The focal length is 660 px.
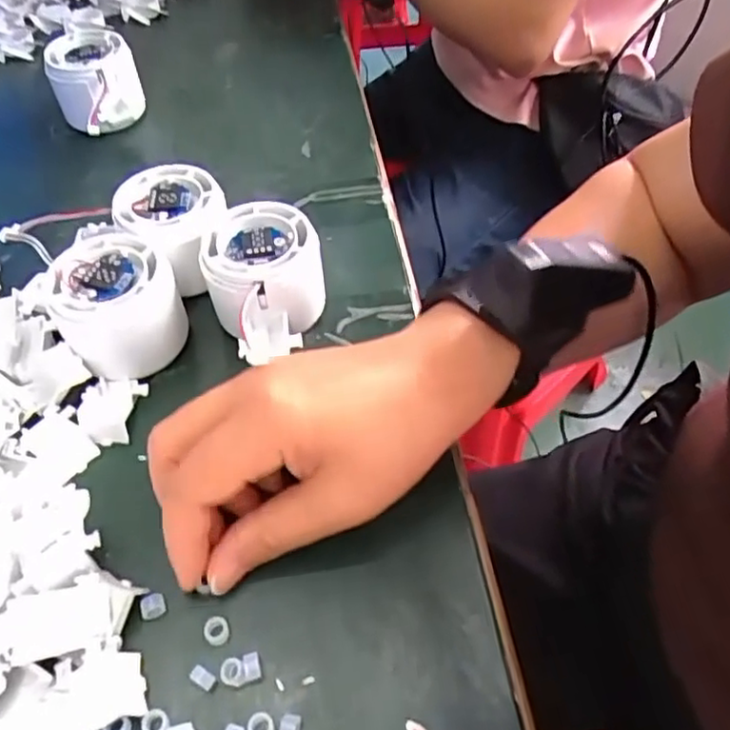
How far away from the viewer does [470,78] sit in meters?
0.727

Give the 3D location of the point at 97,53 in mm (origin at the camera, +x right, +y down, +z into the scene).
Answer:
(-185, -215, 439)

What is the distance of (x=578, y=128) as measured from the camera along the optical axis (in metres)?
0.704

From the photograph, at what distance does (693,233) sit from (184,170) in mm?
275

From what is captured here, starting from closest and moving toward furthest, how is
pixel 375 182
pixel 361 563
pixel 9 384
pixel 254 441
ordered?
pixel 254 441, pixel 361 563, pixel 9 384, pixel 375 182

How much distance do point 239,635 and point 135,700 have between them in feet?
0.133

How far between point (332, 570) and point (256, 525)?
0.037 metres

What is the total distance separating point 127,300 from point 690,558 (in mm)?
305

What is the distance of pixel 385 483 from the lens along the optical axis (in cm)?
25.4

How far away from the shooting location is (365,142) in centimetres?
45.5

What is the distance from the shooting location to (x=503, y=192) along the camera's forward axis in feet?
2.389

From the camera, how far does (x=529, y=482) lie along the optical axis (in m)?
0.474

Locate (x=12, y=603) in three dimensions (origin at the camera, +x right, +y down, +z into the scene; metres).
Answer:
(-0.126, 0.085, 0.241)

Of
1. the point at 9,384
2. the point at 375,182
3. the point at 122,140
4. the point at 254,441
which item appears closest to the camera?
the point at 254,441

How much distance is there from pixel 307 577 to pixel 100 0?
1.840 feet

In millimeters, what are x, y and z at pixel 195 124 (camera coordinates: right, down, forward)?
(-129, -184, 489)

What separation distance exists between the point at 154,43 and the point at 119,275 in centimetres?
32.6

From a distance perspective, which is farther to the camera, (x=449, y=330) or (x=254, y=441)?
(x=449, y=330)

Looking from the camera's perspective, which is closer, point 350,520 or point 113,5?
point 350,520

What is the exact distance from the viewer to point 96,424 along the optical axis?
30.7 centimetres

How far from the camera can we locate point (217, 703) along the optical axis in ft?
0.789

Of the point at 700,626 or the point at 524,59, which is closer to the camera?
the point at 700,626

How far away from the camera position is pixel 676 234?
35.0 centimetres
